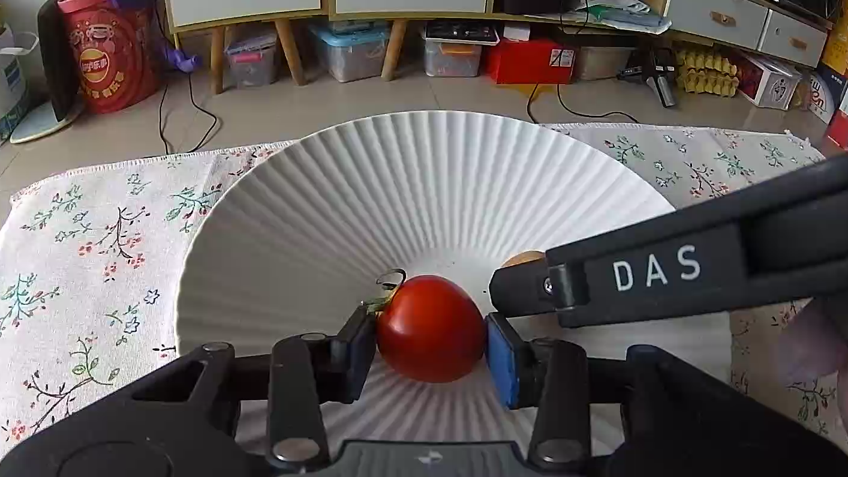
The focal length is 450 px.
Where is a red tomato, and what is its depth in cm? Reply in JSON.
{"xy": [430, 332], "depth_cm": 14.0}
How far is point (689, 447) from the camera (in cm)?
5.1
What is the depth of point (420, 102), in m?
1.019
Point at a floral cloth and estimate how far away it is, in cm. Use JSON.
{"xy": [68, 305], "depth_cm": 17.0}
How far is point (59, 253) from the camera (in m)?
0.194
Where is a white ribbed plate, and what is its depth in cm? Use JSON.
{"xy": [447, 194], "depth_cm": 21.6}
